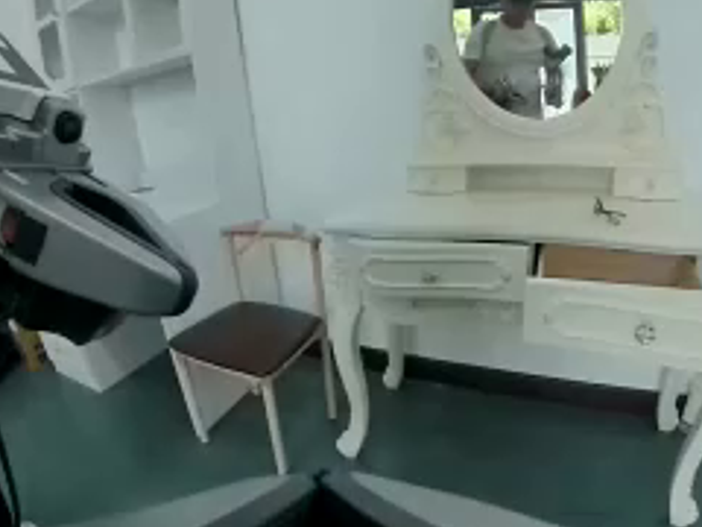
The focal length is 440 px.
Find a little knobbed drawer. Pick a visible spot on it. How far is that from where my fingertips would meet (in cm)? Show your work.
Where the fingertips would meet: at (299, 477), depth ≈ 10.7 cm
Little knobbed drawer: at (399, 270), depth ≈ 97.2 cm
Ahead = object depth - fingertip depth = 97.2 - 10.7 = 86.5 cm
Right of the fingertips ≈ 16.7 cm
Down from the fingertips ≈ -5.1 cm
Distance = sqrt(ahead^2 + right^2 + down^2) = sqrt(86.5^2 + 16.7^2 + (-5.1)^2) = 88.2 cm
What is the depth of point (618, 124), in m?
1.005
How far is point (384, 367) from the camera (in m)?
1.749
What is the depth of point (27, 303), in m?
0.174
